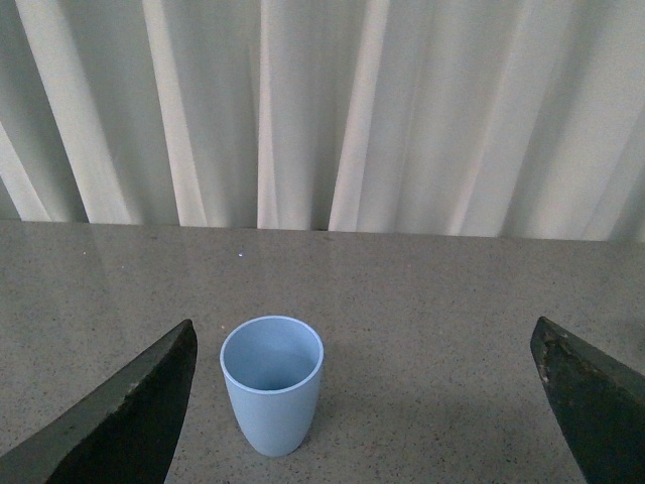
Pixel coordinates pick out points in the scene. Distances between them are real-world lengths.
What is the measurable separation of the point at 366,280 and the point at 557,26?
15.75 inches

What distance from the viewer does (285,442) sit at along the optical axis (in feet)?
1.072

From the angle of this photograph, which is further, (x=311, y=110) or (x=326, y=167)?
(x=326, y=167)

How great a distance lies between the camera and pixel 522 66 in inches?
20.34

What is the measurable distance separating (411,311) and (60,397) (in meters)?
0.394

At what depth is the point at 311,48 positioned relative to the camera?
52.0cm

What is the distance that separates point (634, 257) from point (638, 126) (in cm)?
20.9

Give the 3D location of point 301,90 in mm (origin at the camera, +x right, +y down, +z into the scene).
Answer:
(-27, -213, 542)

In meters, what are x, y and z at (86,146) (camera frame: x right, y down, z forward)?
(-0.351, -0.151, 0.593)

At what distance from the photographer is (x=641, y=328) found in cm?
49.4

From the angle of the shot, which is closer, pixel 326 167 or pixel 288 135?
pixel 288 135

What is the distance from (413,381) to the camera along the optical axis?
0.415 metres

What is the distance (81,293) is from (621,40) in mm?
768

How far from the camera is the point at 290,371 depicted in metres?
0.363

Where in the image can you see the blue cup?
(273,384)

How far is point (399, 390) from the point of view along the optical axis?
406 mm

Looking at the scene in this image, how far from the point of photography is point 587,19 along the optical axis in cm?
50.4

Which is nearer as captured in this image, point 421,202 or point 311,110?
point 311,110
